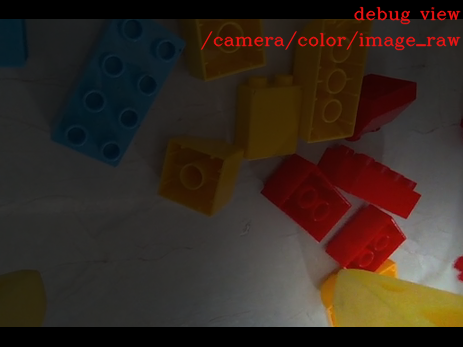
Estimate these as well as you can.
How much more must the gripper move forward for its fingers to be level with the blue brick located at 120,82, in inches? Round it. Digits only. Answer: 3
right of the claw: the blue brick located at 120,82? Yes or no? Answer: No.
